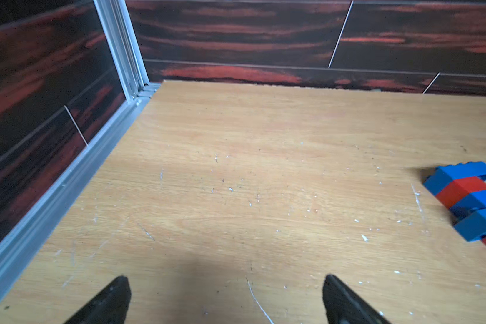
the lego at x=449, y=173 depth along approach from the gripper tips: 15.4 centimeters
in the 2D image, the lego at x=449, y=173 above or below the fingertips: above
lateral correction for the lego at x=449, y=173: right
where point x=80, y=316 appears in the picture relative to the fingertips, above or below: below
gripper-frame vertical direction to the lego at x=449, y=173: down
